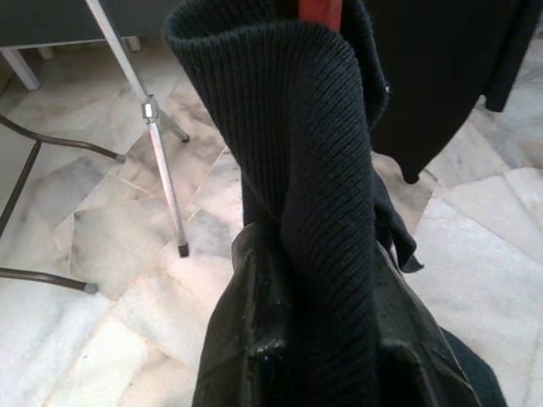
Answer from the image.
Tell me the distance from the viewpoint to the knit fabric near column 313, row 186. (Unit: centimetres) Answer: 6.0
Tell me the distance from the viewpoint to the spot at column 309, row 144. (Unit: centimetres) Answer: 6.0
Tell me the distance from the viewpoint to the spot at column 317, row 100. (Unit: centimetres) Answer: 6.0
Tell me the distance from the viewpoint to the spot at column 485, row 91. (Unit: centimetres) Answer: 66.3
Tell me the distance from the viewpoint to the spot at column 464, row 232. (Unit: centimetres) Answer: 93.1
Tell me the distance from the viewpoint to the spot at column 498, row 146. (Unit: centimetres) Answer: 112.5
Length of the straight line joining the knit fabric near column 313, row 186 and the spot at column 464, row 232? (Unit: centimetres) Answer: 101.4
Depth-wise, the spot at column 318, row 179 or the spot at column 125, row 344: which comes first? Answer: spot at column 318, row 179
